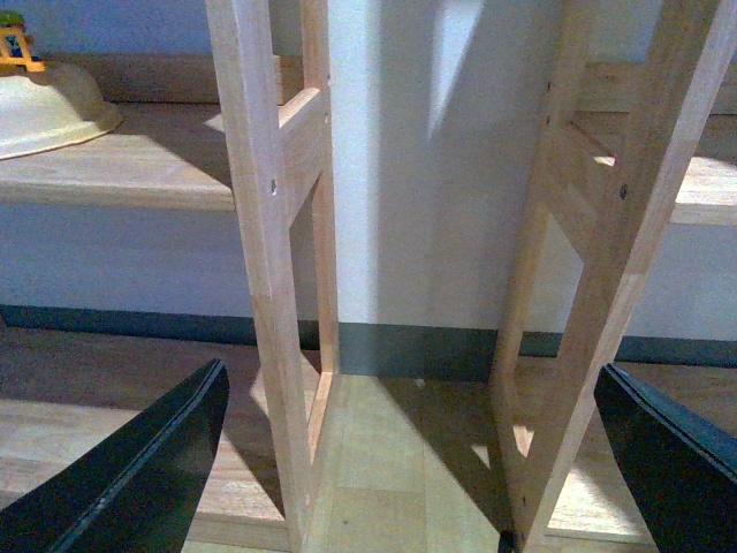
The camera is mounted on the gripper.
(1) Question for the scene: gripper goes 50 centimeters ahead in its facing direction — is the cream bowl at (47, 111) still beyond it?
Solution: Nope
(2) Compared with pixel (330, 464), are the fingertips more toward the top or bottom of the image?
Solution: Top
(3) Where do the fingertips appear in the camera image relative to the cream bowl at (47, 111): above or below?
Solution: Below
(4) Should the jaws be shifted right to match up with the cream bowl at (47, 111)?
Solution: Nope
